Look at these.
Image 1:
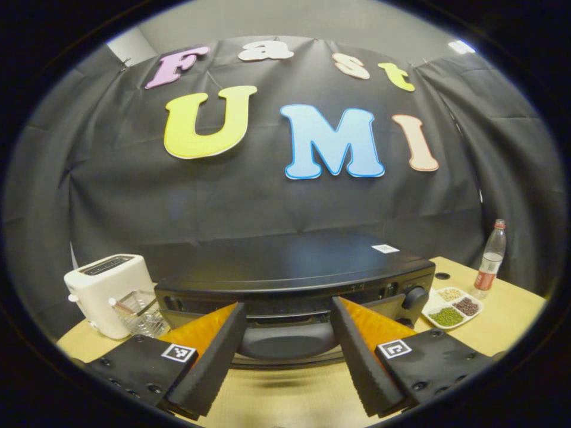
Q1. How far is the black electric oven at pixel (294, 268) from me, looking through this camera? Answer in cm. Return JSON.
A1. {"value_cm": 22.3}

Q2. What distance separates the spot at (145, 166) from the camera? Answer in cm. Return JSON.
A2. {"value_cm": 51.1}

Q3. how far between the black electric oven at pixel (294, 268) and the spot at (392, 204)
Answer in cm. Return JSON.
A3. {"value_cm": 54.6}

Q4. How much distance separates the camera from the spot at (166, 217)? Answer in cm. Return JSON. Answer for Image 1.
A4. {"value_cm": 53.8}

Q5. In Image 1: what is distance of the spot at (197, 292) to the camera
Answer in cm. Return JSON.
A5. {"value_cm": 16.6}

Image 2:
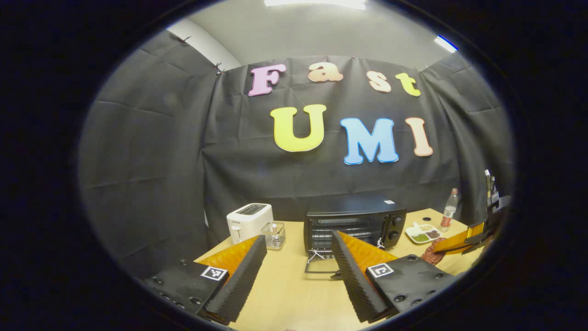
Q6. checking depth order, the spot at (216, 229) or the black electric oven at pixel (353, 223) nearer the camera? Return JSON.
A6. {"value": "black electric oven at pixel (353, 223)"}

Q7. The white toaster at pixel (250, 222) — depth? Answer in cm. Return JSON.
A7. {"value_cm": 50.7}

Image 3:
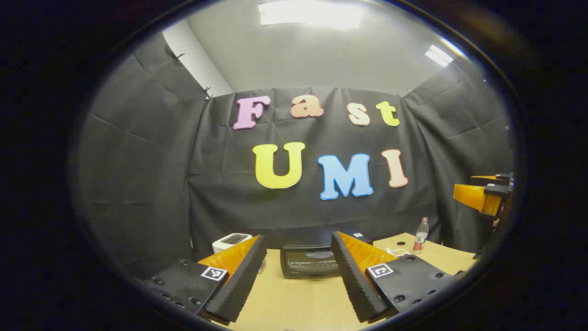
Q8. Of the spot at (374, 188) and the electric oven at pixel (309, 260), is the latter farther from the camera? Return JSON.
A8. {"value": false}

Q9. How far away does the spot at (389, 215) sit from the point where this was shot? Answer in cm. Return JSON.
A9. {"value_cm": 81.8}

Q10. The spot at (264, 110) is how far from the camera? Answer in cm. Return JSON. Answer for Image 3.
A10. {"value_cm": 110.2}

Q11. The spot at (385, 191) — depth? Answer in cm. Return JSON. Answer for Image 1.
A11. {"value_cm": 60.7}

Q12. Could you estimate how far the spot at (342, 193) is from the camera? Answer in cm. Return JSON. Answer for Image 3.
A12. {"value_cm": 90.3}

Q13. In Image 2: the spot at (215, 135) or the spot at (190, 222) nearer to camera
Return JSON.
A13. {"value": "spot at (190, 222)"}

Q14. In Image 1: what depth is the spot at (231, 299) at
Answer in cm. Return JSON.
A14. {"value_cm": 16.7}

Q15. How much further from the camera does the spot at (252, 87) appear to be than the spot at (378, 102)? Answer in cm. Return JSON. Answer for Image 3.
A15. {"value_cm": 96.6}

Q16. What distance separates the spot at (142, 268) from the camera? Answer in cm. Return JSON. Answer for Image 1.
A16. {"value_cm": 36.9}

